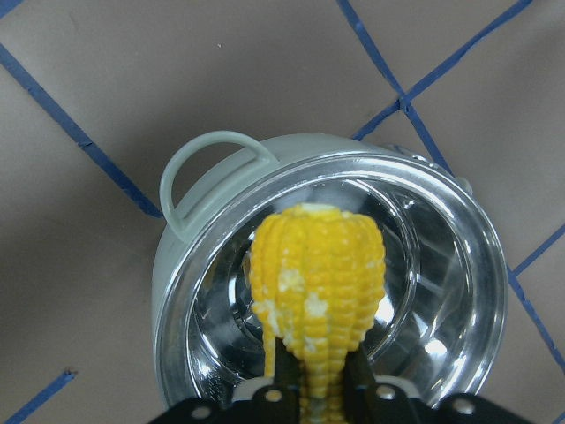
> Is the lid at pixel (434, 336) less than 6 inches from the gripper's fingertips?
no
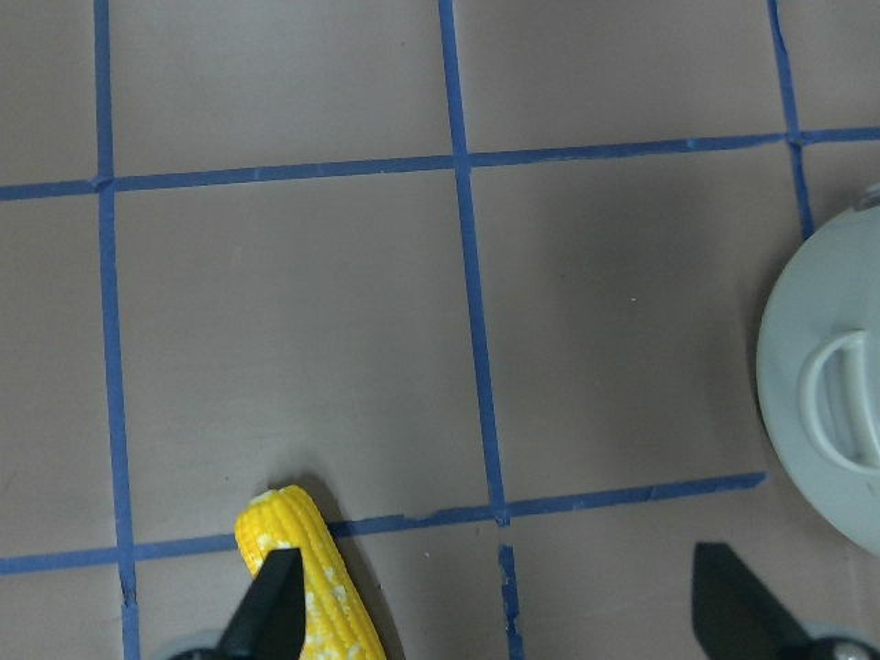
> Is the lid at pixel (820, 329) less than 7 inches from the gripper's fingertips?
no
